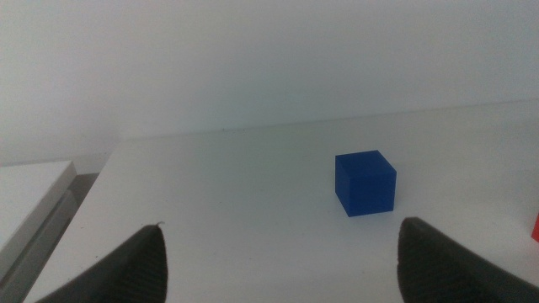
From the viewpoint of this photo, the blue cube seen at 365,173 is 0.390 m away.
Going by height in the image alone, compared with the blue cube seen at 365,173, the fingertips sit lower.
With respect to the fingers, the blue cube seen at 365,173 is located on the right.
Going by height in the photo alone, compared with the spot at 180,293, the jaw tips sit higher.
